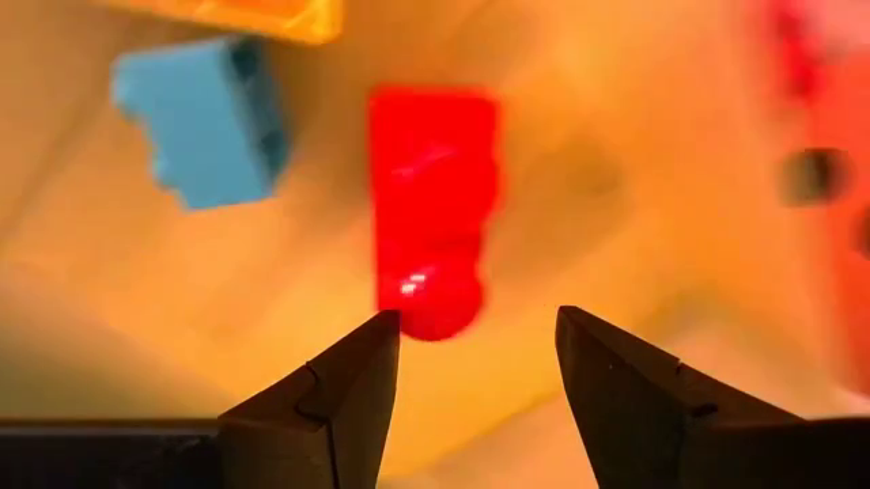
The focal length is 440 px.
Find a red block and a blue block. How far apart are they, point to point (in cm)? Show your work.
Red block: pixel (428, 204), depth ≈ 10.0 cm
Blue block: pixel (204, 122), depth ≈ 8.6 cm
Difference across the image ≈ 4.6 cm
Depth difference = 10.0 − 8.6 = 1.4 cm
Straight-line distance = √(difference across the image² + depth difference²) = √(4.6² + 1.4²) = 4.8 cm
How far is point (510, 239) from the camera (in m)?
0.147
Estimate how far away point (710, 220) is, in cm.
15.1
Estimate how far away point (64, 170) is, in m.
0.121
